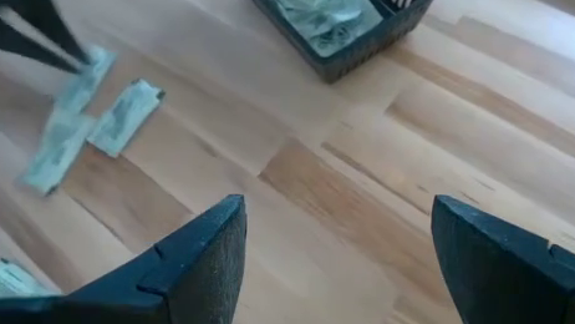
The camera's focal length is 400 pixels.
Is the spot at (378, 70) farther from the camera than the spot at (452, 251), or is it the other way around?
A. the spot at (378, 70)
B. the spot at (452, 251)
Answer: A
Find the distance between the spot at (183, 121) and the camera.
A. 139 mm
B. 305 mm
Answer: B
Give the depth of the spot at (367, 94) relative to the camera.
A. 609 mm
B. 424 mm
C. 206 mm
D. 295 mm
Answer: D
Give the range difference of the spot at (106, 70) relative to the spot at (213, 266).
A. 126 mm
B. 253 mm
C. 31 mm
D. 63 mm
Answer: B
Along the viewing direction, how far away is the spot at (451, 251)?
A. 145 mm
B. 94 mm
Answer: B
